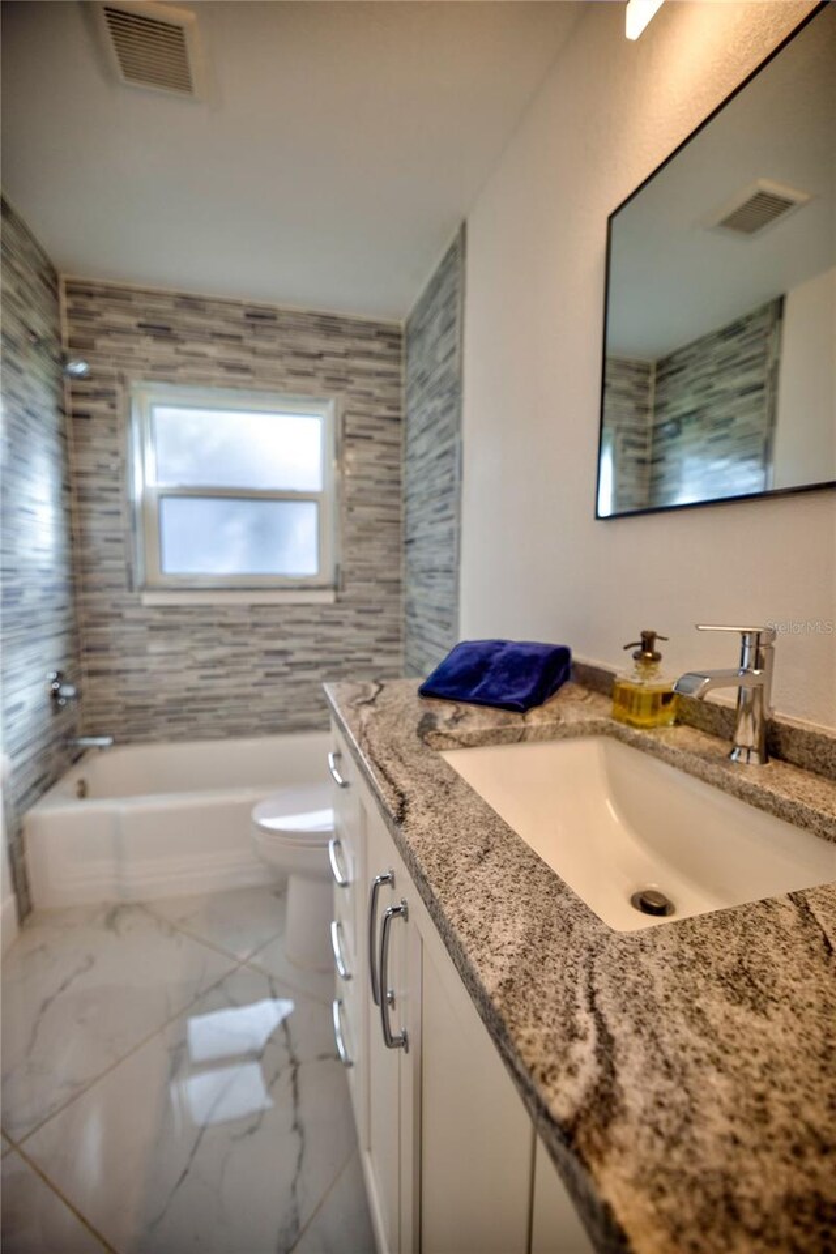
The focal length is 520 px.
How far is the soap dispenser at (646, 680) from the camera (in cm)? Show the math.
Endpoints: (645, 630), (644, 729)
Physical size: about 16.7 cm
Size in pixels = sqrt((645 - 644)^2 + (729 - 630)^2) = 99 px
Depth = focal length * physical size / size in pixels = 520 * 16.7 / 99 = 87.7 cm
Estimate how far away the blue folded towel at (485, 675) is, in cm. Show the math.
Endpoints: (434, 669), (567, 681)
Physical size: about 27.1 cm
Size in pixels = sqrt((567 - 434)^2 + (681 - 669)^2) = 134 px
Depth = focal length * physical size / size in pixels = 520 * 27.1 / 134 = 105.2 cm
